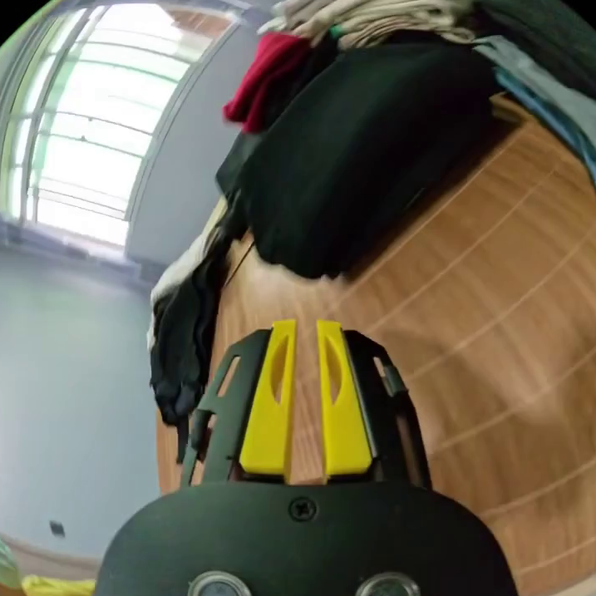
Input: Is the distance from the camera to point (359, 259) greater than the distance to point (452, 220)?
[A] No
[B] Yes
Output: [B] Yes
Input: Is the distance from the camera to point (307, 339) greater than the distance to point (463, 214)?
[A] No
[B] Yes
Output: [B] Yes
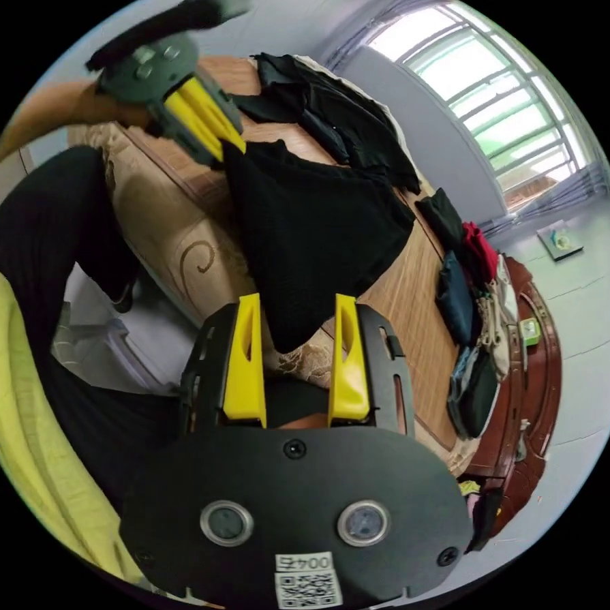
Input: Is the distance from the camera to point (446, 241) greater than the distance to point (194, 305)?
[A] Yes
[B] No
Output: [A] Yes
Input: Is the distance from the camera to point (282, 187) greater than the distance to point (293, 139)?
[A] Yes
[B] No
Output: [B] No
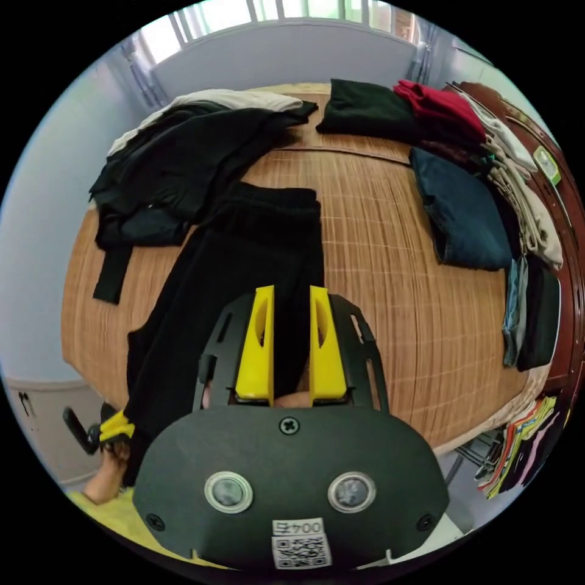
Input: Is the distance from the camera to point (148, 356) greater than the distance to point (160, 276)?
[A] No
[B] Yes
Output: [A] No
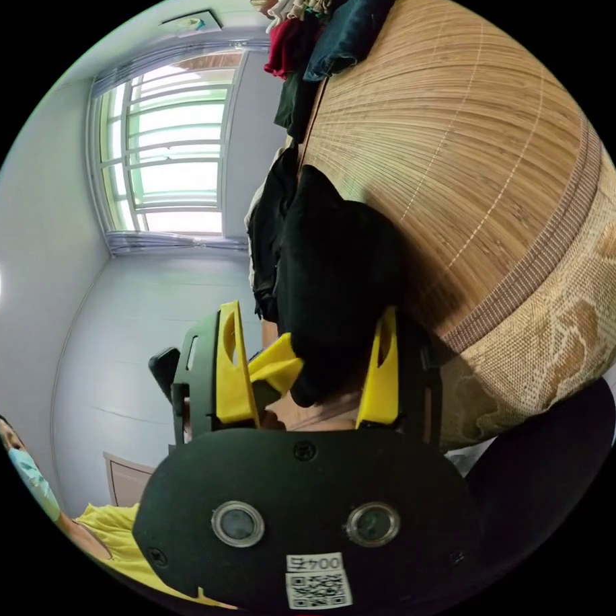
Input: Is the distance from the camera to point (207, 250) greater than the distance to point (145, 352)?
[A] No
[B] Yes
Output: [B] Yes
